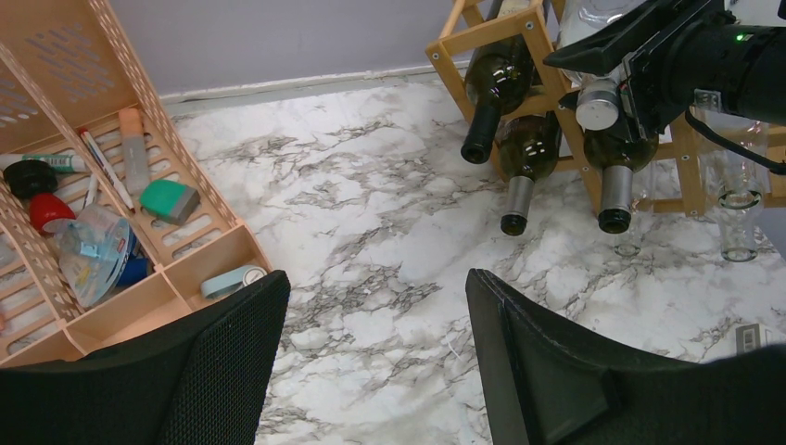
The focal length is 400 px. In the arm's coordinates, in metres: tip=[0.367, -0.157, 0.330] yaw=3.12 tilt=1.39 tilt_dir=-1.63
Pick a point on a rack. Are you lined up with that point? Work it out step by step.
Rack: at (525, 23)
Spot straight below the gripper: (329, 389)
Gap right in the picture ≈ 0.149 m
Gap up in the picture ≈ 0.300 m
Picture right, in the arm's axes = (cos(yaw), sin(yaw)) = (cos(3.12), sin(3.12)) = (-1.000, 0.022)
Picture up, in the arm's axes = (-sin(yaw), cos(yaw)) = (-0.022, -1.000)
Move = gap right × picture right + gap up × picture up = 0.149 × (-1.000, 0.022) + 0.300 × (-0.022, -1.000) = (-0.156, -0.297) m
New position = tip + move = (0.367, -0.157) + (-0.156, -0.297) = (0.211, -0.454) m
Distance to move = √((-0.156)² + (-0.297)²) = 0.335 m
Lined up (within 0.02 m)? 0.335 ≥ 0.02, so no
